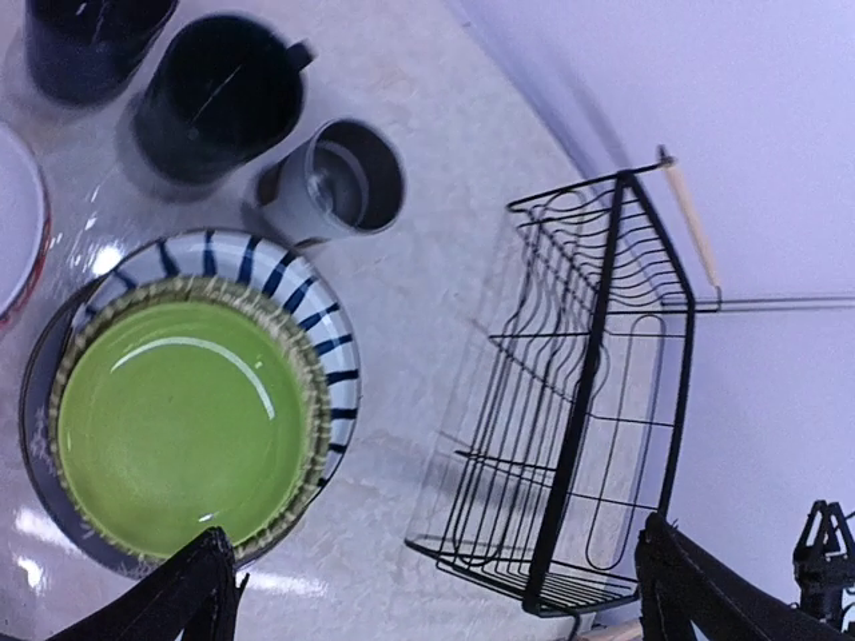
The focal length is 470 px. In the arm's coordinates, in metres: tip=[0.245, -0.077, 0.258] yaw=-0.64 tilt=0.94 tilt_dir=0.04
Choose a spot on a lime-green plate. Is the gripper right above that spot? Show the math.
Lime-green plate: pixel (182, 434)
Where the gripper would land: (167, 433)
Offset right in the image ≈ 0.009 m
Offset up in the image ≈ -0.001 m
Image right, in the arm's axes = (cos(yaw), sin(yaw)) = (cos(-0.64), sin(-0.64)) = (0.802, -0.597)
Image up, in the arm's axes = (-sin(yaw), cos(yaw)) = (0.597, 0.802)
Move = offset right · image right + offset up · image up = 0.009 · (0.802, -0.597) + (-0.001) · (0.597, 0.802) = (0.007, -0.006) m
New position = tip + move = (0.245, -0.077) + (0.007, -0.006) = (0.252, -0.083) m
Length of the move = √(0.007² + (-0.006)²) = 0.009 m
Lined up (within 0.02 m)? 0.009 < 0.02, so yes
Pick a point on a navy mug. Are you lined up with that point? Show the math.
Navy mug: pixel (87, 46)
Where the gripper would land: (167, 433)
Offset right in the image ≈ -0.076 m
Offset up in the image ≈ 0.195 m
Image right, in the arm's axes = (cos(yaw), sin(yaw)) = (cos(-0.64), sin(-0.64)) = (0.802, -0.597)
Image up, in the arm's axes = (-sin(yaw), cos(yaw)) = (0.597, 0.802)
Move = offset right · image right + offset up · image up = -0.076 · (0.802, -0.597) + 0.195 · (0.597, 0.802) = (0.055, 0.202) m
New position = tip + move = (0.245, -0.077) + (0.055, 0.202) = (0.300, 0.125) m
Length of the move = √(0.055² + 0.202²) = 0.209 m
Lined up (within 0.02 m)? 0.209 ≥ 0.02, so no
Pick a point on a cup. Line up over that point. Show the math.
Cup: pixel (223, 94)
Where the gripper would land: (167, 433)
Offset right in the image ≈ 0.026 m
Offset up in the image ≈ 0.223 m
Image right, in the arm's axes = (cos(yaw), sin(yaw)) = (cos(-0.64), sin(-0.64)) = (0.802, -0.597)
Image up, in the arm's axes = (-sin(yaw), cos(yaw)) = (0.597, 0.802)
Move = offset right · image right + offset up · image up = 0.026 · (0.802, -0.597) + 0.223 · (0.597, 0.802) = (0.154, 0.163) m
New position = tip + move = (0.245, -0.077) + (0.154, 0.163) = (0.399, 0.086) m
Length of the move = √(0.154² + 0.163²) = 0.224 m
Already lined up (within 0.02 m)? 0.224 ≥ 0.02, so no
